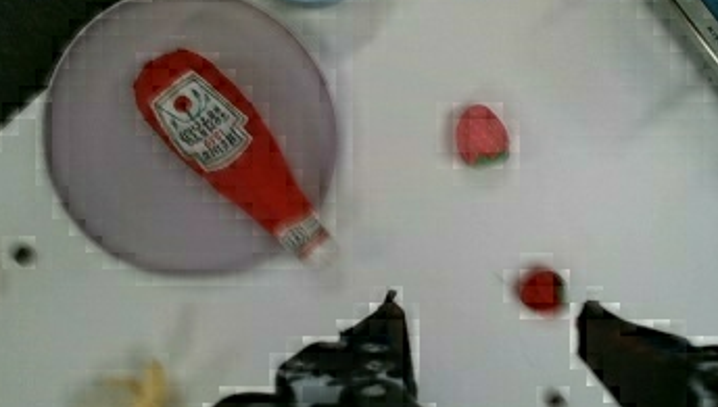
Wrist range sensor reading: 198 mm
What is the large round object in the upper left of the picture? A plate
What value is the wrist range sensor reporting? The wrist range sensor is reporting 198 mm.
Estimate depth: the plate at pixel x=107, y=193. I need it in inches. I'd say 21.6 inches.
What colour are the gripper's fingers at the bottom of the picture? Black
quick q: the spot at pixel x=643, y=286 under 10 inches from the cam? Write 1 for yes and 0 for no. 0
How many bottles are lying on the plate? One
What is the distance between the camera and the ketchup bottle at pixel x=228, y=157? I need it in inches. 20.2 inches or so.
